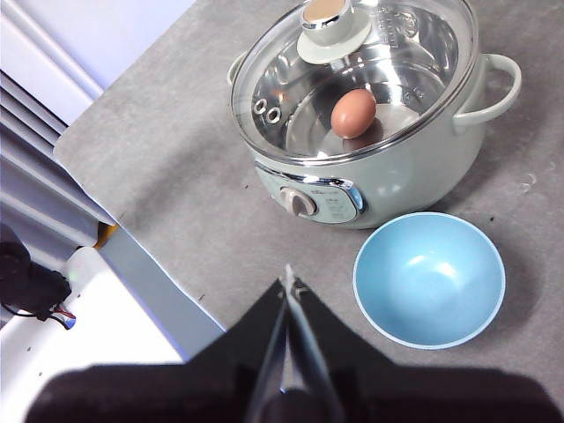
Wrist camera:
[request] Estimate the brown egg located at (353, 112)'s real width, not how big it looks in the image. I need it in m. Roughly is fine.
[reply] It's about 0.04 metres across.
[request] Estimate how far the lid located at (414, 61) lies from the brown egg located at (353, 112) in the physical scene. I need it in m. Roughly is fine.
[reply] About 0.10 metres apart.
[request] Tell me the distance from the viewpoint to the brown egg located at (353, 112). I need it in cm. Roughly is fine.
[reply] Roughly 42 centimetres from the viewpoint.
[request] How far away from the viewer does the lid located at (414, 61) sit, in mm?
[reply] 441 millimetres from the camera.
